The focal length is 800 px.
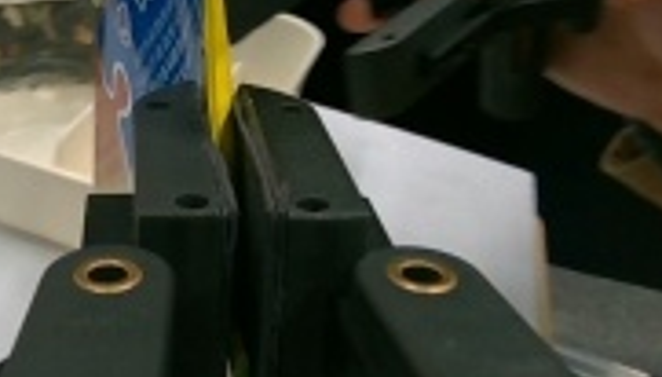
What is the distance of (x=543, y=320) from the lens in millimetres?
441

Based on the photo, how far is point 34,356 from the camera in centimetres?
5.8

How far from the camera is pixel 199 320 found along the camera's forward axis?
8.3 centimetres

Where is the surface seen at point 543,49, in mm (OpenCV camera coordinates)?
(70, -48, 293)

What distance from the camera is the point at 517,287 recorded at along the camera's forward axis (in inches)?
17.70

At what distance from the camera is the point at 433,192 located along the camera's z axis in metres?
0.50

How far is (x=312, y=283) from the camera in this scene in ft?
0.27

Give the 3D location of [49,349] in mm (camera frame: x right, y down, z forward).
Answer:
(-22, 13, 60)

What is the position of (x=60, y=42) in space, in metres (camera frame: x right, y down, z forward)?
(-0.141, -0.077, 0.399)

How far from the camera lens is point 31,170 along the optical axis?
0.33m

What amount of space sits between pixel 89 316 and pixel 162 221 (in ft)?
0.05

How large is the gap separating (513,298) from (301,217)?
1.237ft

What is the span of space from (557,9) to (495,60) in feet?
0.23

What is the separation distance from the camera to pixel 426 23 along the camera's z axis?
212mm

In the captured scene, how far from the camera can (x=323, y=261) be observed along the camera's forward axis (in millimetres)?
81
